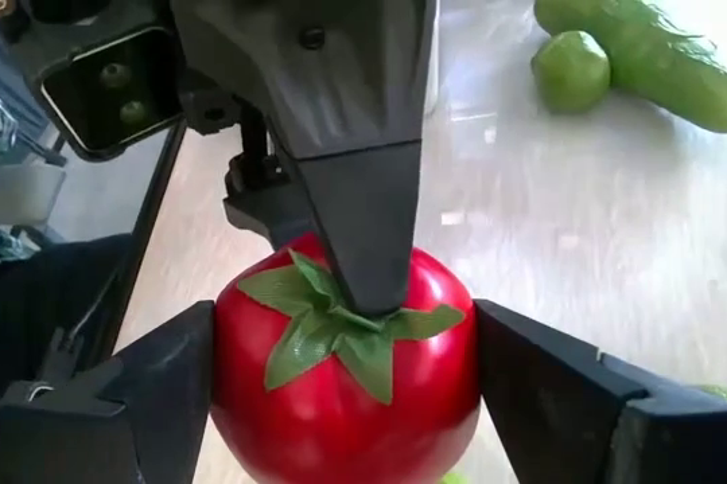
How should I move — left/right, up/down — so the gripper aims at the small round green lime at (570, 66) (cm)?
right: 16.0 / up: 6.4
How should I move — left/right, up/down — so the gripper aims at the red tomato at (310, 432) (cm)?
left: 1.0 / down: 0.8
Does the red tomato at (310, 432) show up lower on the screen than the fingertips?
yes
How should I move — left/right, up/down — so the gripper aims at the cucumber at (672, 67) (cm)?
right: 20.8 / up: 6.3
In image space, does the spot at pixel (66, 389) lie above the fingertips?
no
